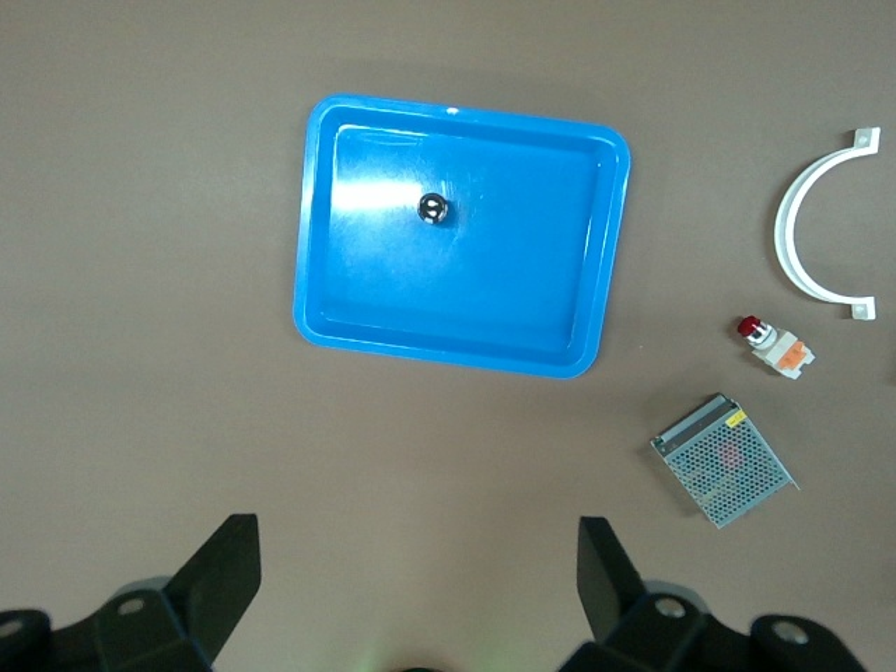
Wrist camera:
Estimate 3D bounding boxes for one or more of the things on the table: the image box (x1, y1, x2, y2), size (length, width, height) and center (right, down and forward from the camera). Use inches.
1. metal power supply: [651, 393, 795, 528], [4.9, 3.9, 1.5], [12.0, 5.5, 23.9] in
2. blue plastic tray: [294, 95, 630, 378], [12.9, 10.3, 1.7], [0.3, -4.0, 22.8] in

